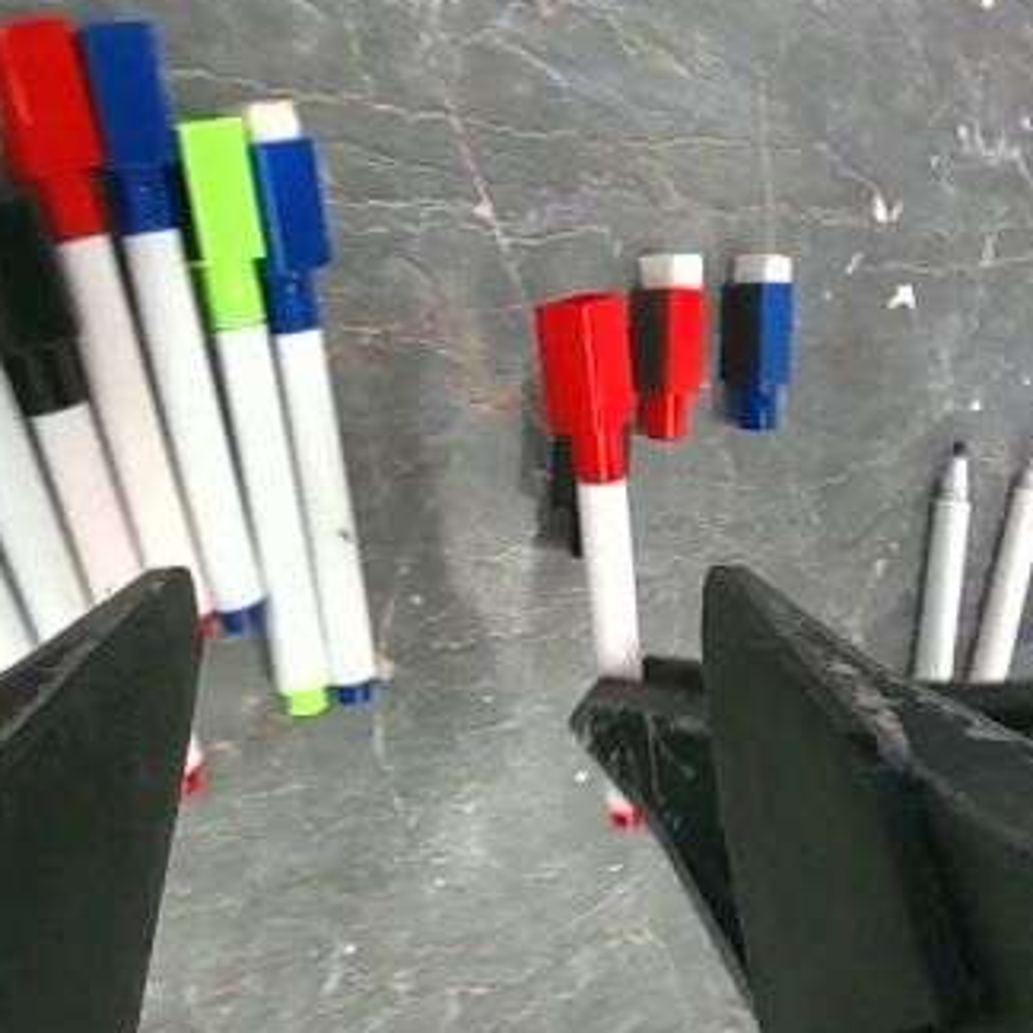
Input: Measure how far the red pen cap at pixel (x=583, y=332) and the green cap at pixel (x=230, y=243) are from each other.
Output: about 2.4 in
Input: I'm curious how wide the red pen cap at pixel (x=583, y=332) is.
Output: about 0.6 in
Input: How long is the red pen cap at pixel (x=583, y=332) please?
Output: about 1.3 in
